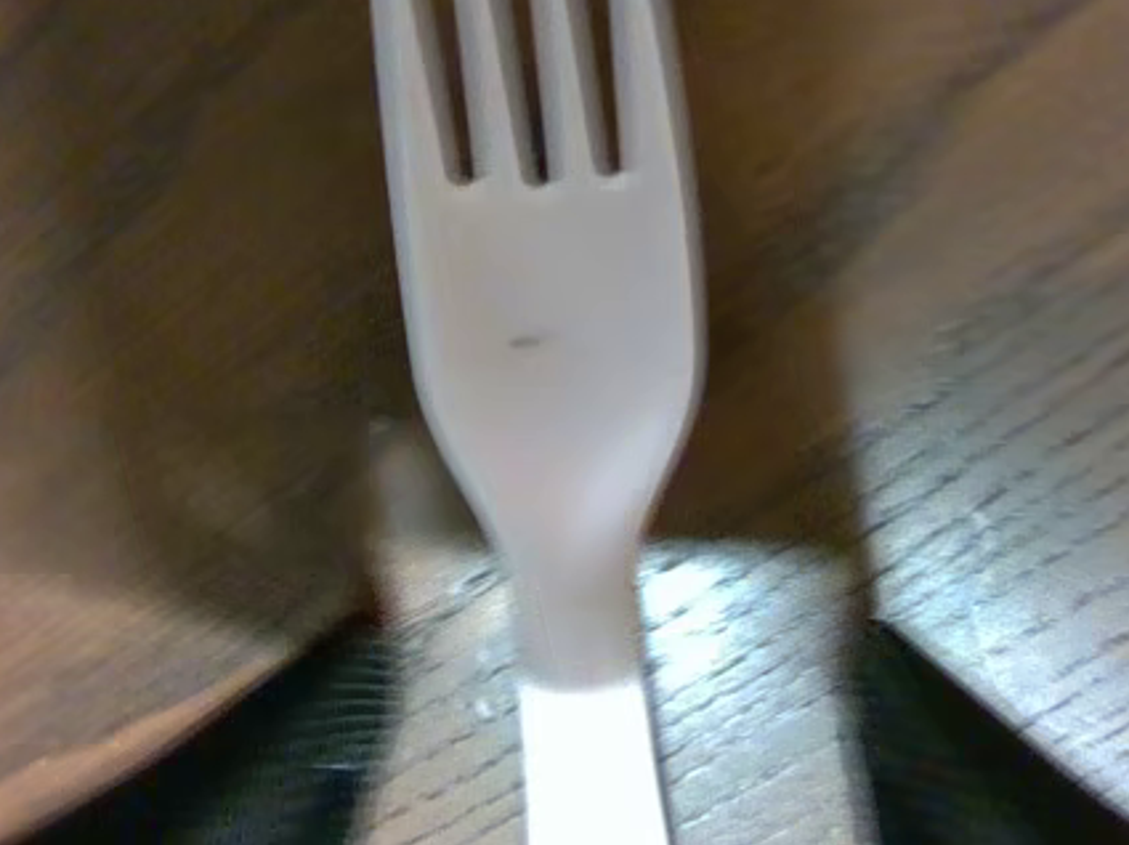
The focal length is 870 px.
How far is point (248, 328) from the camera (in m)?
0.082
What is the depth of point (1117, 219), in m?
0.078
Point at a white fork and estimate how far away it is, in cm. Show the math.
Position in the image: (532, 293)
Edges: (414, 382), (705, 353)
Size in the image = sqrt((705 - 414)^2 + (382 - 353)^2) = 292 px
Physical size ≈ 2.8 cm
Depth = focal length * physical size / size in the image = 870 * 2.8 / 292 = 8.3 cm
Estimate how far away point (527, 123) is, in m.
0.075
